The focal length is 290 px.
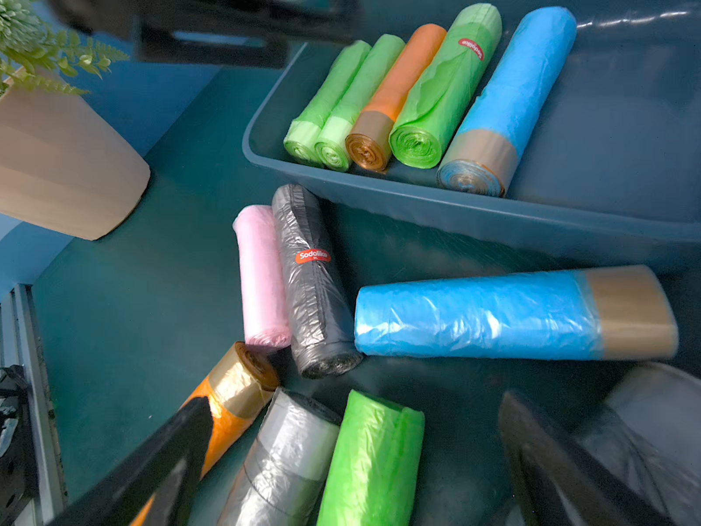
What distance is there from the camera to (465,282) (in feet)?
0.575

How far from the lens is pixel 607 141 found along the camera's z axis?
217 millimetres

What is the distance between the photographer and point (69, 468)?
0.287m

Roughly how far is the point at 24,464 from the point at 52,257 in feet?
1.257

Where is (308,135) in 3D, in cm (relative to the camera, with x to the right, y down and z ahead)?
(-4.3, -12.1, 29.4)

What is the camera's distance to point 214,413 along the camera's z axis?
0.669 ft

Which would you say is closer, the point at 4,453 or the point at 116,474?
the point at 116,474

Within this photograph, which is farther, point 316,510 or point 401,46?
point 401,46

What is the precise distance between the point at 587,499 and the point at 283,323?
0.190 metres

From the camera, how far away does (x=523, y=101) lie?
20.4 centimetres

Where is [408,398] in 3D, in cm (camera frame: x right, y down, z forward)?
(3.7, 8.2, 19.6)

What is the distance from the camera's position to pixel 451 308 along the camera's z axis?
170 mm

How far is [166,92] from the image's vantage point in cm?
56.5

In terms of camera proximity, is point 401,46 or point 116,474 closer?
point 116,474

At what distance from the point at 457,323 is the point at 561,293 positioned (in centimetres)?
5.1

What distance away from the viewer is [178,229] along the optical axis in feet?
1.303

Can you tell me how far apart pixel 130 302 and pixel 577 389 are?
0.450 meters
